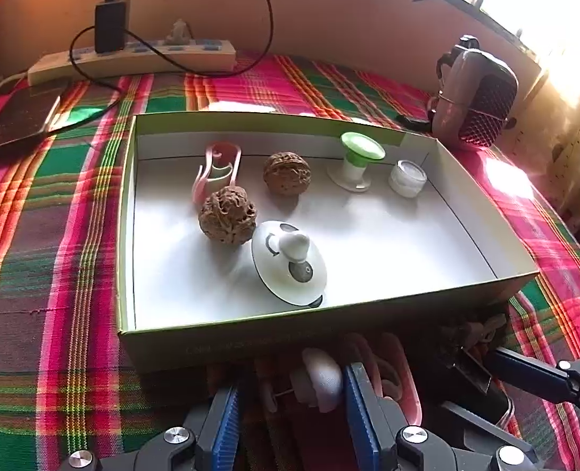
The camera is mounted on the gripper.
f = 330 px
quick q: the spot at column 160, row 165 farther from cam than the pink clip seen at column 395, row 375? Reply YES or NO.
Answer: YES.
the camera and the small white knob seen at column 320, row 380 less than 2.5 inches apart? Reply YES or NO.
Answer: NO.
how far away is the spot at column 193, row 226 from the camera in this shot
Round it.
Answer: About 7 inches.
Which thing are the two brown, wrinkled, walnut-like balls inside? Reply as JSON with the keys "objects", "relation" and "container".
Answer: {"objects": "two brown walnut-like balls", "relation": "in", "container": "shallow open box with a white inside"}
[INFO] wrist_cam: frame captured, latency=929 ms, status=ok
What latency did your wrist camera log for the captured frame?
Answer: The logged latency was 929 ms.
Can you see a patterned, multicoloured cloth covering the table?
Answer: Yes, a plaid one.
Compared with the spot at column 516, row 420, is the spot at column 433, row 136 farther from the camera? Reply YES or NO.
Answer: YES.
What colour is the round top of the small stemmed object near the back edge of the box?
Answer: The round top of that object is green.
